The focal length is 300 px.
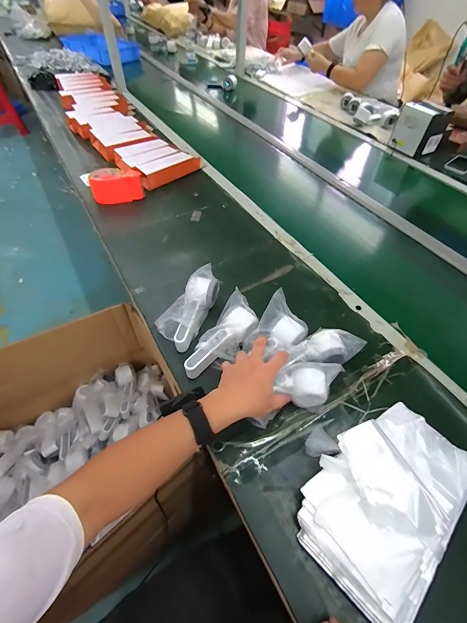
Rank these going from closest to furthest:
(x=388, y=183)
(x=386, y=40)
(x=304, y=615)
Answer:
(x=304, y=615) → (x=388, y=183) → (x=386, y=40)

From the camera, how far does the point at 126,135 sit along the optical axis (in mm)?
1089

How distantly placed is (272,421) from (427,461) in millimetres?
224

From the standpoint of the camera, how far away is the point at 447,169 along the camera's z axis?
1.08 metres

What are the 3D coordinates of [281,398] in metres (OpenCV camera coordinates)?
(0.079, 0.142, 0.491)

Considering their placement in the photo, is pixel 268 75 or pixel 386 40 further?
pixel 268 75

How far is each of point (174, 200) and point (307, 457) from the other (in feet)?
2.54

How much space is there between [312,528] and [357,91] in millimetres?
1895

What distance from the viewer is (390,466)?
0.39 m

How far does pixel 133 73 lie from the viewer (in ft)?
6.12

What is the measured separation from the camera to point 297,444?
0.48 metres

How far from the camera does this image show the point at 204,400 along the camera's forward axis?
42.8 cm

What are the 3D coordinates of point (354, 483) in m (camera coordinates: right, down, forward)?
(0.159, 0.226, 0.396)

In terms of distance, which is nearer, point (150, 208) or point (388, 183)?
point (150, 208)

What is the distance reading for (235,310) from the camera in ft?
1.88

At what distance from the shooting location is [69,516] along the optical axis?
1.031 ft

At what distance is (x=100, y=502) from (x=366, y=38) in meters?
2.10

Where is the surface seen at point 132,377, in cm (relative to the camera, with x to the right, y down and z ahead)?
(-31.6, 20.7, 94.0)

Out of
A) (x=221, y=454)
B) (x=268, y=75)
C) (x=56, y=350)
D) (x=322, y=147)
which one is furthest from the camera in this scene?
(x=322, y=147)

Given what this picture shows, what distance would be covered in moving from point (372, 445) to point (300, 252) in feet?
1.62

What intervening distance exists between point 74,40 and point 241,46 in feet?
3.63

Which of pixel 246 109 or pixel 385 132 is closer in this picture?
pixel 385 132

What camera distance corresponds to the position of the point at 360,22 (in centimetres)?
154.2
